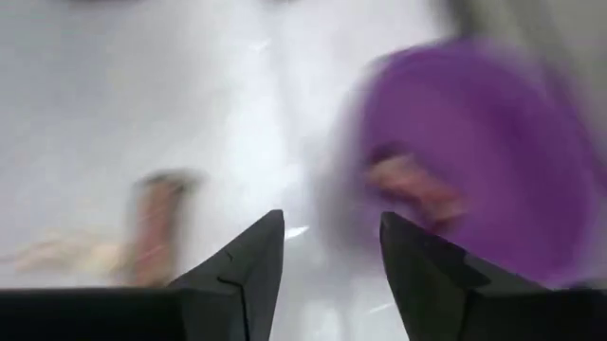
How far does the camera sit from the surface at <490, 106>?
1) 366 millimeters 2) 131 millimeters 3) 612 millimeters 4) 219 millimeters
4
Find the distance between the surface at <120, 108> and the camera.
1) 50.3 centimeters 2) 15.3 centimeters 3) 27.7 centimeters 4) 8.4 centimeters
3
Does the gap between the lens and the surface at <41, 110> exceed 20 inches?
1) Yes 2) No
2
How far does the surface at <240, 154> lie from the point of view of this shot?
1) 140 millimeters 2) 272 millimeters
2
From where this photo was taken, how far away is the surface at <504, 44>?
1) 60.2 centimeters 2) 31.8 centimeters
2
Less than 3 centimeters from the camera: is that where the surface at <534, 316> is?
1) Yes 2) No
2
